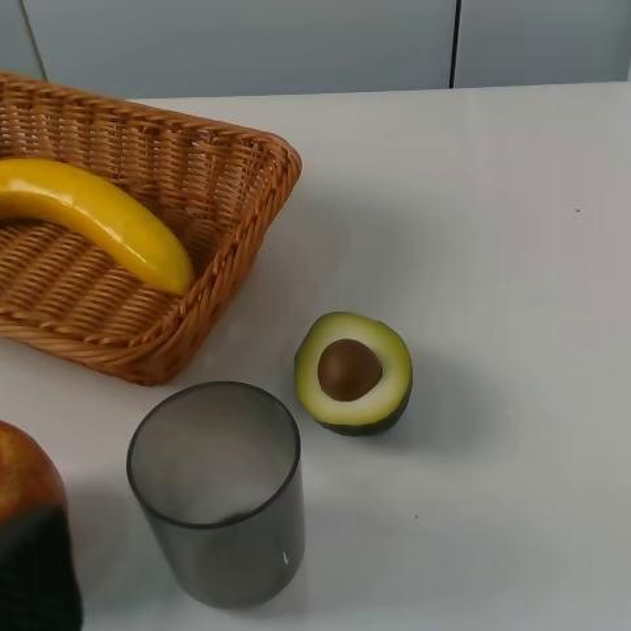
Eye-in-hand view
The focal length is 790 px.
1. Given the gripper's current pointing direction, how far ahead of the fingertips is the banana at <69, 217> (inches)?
15 inches forward.
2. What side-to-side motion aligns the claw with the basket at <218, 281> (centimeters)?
8 centimeters to the left or so.
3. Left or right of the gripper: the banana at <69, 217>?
I'm going with left.
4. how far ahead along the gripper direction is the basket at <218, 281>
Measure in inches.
Around 12 inches to go.
